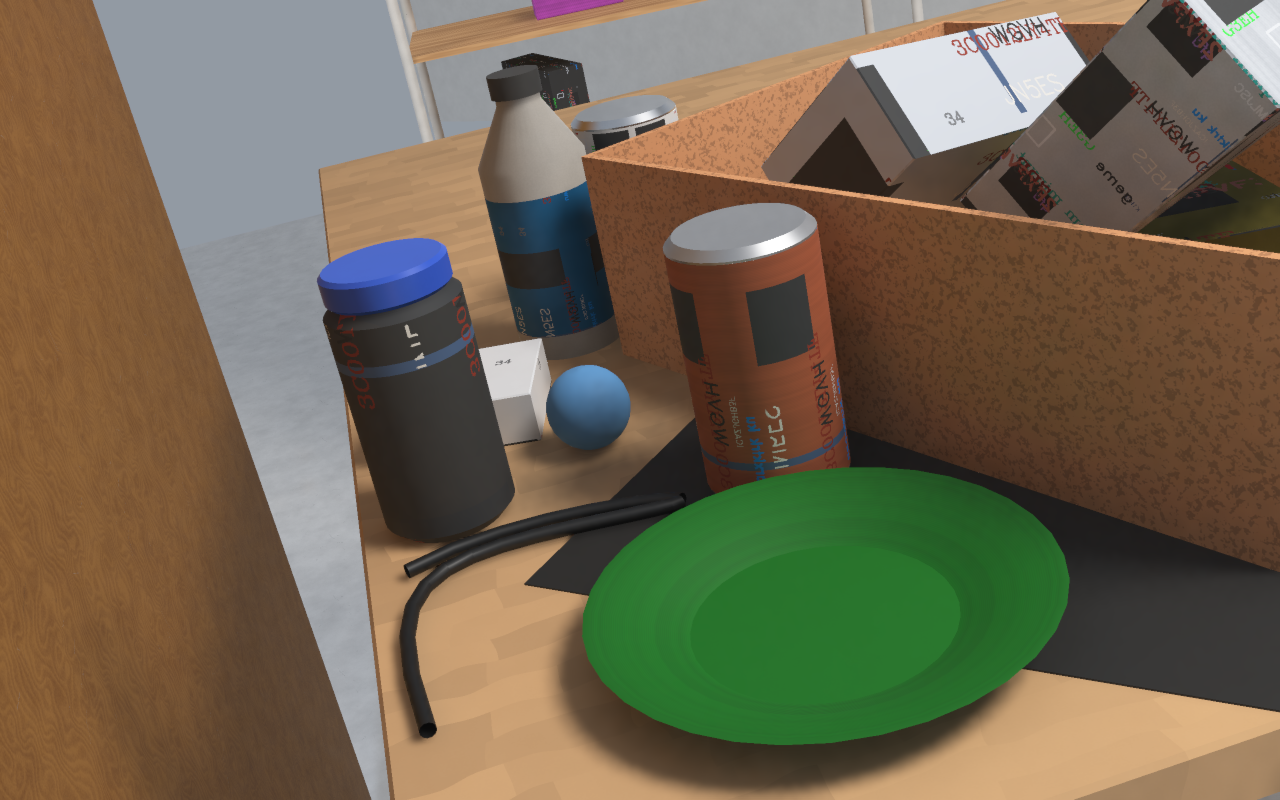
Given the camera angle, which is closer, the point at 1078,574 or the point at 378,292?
the point at 1078,574

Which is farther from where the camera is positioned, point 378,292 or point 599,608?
point 378,292

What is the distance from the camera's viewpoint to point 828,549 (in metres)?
0.546

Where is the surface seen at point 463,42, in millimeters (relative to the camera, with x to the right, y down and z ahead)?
(-258, -523, 1962)

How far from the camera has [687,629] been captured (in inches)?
20.18

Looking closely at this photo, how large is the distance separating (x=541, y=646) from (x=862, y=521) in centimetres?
14.0

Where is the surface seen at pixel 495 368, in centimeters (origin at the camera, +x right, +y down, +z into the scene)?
(-7.9, -1.7, 73.2)

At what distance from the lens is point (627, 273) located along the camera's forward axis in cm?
74.9

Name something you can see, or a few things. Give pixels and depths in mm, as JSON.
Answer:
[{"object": "bottle", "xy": [544, 221], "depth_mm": 765}]

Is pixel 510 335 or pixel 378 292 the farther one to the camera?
pixel 510 335

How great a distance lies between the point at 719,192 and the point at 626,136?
0.165 metres

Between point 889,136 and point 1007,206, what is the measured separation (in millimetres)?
114

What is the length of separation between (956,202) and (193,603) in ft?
2.084

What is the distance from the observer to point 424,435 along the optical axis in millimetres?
595

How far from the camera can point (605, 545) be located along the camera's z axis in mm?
591

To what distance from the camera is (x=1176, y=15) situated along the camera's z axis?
1.519 ft

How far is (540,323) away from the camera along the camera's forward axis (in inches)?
31.25

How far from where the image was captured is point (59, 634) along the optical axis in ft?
2.258
